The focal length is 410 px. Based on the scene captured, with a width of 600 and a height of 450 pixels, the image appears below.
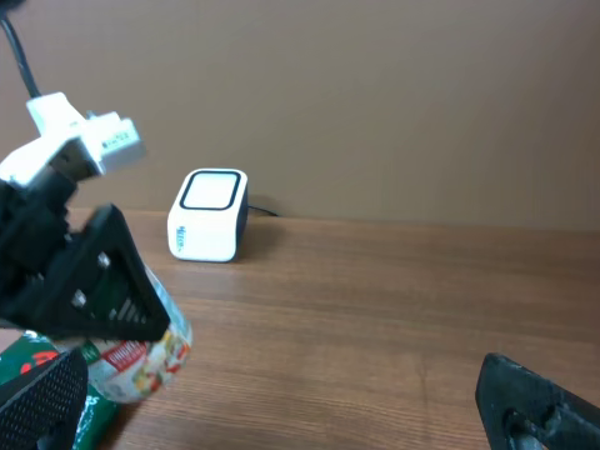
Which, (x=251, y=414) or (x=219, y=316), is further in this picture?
(x=219, y=316)

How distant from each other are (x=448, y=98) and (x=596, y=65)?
0.573 ft

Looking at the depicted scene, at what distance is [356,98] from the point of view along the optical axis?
1.845ft

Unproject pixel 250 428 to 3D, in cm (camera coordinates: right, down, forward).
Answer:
(-3.7, 15.0, 29.8)

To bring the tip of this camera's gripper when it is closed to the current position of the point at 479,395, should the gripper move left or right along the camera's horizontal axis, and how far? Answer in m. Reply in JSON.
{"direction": "right", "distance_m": 0.047}

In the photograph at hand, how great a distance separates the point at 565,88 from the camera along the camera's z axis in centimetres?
52.6

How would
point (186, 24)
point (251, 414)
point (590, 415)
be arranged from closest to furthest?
1. point (590, 415)
2. point (251, 414)
3. point (186, 24)

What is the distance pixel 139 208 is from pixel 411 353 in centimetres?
50.7

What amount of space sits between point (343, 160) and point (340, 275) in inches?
7.48

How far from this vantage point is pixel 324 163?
1.995ft

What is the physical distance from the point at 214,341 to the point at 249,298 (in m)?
0.077

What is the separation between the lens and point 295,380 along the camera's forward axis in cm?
34.1

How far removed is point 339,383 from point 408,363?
0.067 metres

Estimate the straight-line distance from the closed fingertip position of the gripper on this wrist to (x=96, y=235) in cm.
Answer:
12.6

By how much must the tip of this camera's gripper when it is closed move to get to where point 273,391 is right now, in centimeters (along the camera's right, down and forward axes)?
(-1.8, 10.1, 23.4)

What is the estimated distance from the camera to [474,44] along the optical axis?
0.517m

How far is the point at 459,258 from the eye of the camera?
0.535m

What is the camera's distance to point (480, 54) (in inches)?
20.52

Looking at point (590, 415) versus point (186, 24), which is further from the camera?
point (186, 24)

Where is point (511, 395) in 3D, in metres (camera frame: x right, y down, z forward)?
(0.043, 0.034, 0.083)

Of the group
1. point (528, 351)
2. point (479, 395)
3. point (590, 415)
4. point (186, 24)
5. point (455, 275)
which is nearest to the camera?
point (590, 415)

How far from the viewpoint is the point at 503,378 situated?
8.6cm

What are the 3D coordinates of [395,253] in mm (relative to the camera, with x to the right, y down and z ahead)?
(127, 37, 546)

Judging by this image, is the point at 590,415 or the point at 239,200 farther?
the point at 239,200

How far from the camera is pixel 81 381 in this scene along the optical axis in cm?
9.1

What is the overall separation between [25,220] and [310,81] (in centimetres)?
46.4

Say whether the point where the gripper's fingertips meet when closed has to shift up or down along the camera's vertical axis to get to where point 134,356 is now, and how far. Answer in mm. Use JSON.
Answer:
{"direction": "down", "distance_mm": 37}
